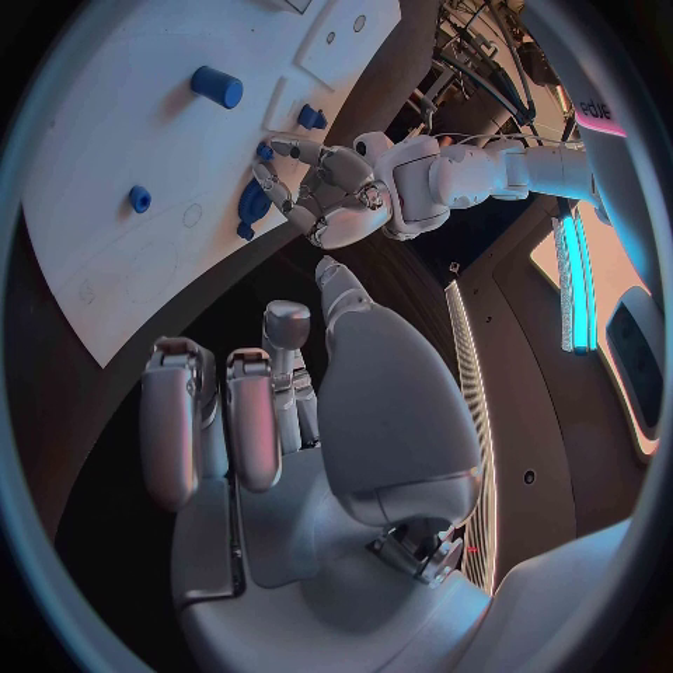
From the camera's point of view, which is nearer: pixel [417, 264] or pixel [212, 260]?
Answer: pixel [212, 260]
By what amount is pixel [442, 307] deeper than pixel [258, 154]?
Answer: 239.5 cm
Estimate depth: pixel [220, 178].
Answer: 15.3 cm
